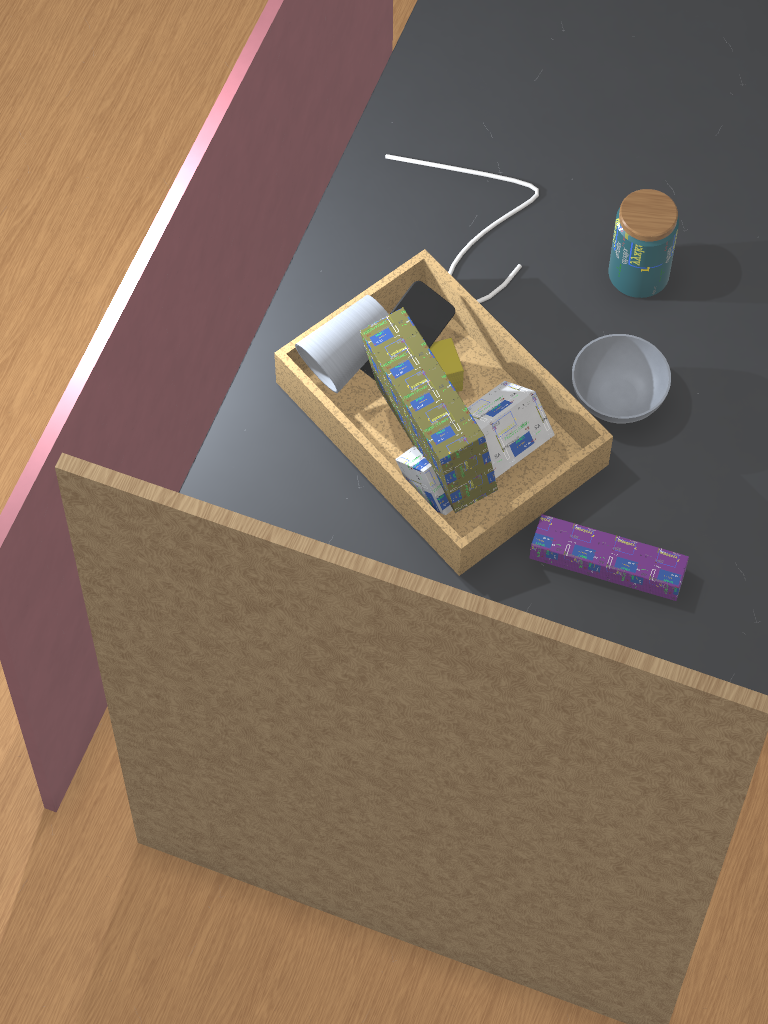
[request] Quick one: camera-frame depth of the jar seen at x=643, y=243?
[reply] 339 cm
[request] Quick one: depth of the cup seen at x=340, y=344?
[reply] 332 cm
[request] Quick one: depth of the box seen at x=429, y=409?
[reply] 318 cm
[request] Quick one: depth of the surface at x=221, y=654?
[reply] 312 cm
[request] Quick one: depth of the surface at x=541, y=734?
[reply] 297 cm
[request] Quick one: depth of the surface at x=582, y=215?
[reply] 358 cm
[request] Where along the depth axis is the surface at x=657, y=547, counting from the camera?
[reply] 328 cm
